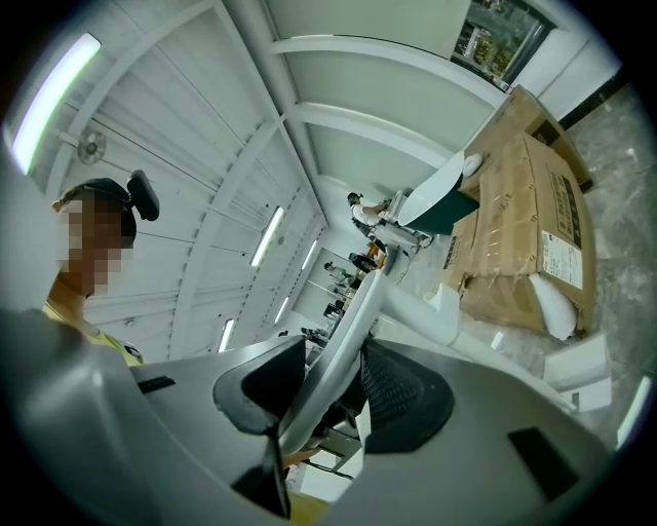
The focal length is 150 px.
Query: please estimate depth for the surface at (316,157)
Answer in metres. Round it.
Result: 2.70 m.
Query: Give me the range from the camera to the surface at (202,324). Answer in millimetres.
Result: 2294 mm.
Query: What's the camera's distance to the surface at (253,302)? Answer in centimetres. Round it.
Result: 381 cm.
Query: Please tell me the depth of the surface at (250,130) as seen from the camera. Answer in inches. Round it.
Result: 61 in.
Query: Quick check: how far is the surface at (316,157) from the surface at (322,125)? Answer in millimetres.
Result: 894 mm.
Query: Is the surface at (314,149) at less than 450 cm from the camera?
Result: Yes.
